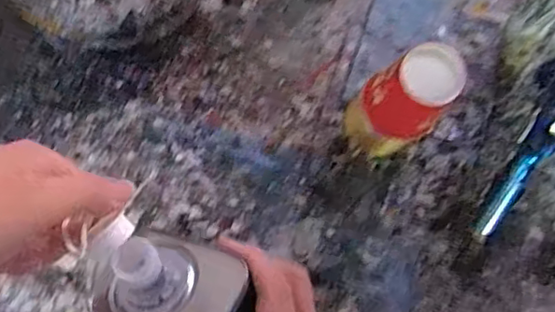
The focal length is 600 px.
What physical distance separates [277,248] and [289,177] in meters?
0.072

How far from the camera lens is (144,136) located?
606mm

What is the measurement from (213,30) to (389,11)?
190 millimetres

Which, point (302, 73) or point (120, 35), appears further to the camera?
point (302, 73)

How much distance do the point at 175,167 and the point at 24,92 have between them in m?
0.178

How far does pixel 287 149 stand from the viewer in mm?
614

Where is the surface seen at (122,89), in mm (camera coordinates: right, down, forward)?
(-163, -70, 620)

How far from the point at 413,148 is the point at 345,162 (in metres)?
0.073

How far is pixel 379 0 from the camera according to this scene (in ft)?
2.196

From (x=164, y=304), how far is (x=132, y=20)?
32.1 cm

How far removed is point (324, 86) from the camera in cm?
63.6

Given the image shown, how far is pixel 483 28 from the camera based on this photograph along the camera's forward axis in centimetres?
66.2

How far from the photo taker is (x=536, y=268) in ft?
1.942

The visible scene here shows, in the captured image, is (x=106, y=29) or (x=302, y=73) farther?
(x=302, y=73)

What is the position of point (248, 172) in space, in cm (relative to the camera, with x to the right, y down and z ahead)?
(-3.2, 1.6, 60.6)

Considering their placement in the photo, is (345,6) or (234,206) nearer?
(234,206)

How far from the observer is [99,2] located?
0.576m

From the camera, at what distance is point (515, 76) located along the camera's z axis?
64.3 cm

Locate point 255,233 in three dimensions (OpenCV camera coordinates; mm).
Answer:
(-23, 75, 585)

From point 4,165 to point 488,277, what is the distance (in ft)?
1.488

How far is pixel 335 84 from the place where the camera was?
634 mm
